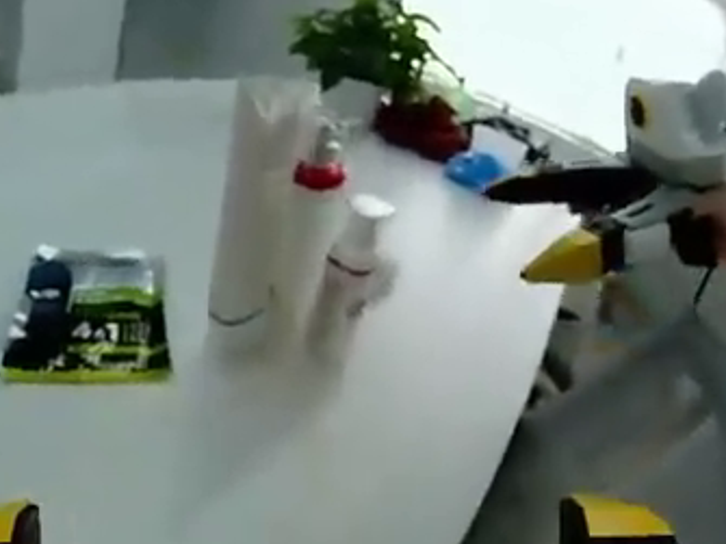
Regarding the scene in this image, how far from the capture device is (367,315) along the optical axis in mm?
398

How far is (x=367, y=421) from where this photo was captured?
11.40 inches

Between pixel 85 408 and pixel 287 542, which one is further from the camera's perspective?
pixel 85 408

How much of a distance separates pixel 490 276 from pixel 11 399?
511mm

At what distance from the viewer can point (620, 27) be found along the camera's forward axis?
1.782 metres

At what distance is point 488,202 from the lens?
0.869 m

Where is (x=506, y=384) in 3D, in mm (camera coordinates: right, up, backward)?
(125, -93, -371)

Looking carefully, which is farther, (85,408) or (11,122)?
(11,122)

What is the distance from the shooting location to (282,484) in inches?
8.97

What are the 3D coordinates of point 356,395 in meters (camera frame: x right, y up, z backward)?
(-0.003, -0.084, -0.308)

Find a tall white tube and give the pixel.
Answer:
[245,213]

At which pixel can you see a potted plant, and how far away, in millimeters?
(369, 40), 980 millimeters

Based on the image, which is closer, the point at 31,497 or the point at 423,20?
the point at 31,497

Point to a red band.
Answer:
(356, 261)

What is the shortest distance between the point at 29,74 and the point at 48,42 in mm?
221

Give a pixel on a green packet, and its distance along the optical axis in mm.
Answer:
[89, 341], 266 mm

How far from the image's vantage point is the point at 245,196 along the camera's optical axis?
0.243 m

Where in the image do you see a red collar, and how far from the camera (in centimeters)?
(319, 176), 28.5 centimeters

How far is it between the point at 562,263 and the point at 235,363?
0.712 ft

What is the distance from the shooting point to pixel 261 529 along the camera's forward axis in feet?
0.655

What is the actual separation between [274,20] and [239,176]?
2749 mm

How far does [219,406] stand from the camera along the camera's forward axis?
261mm
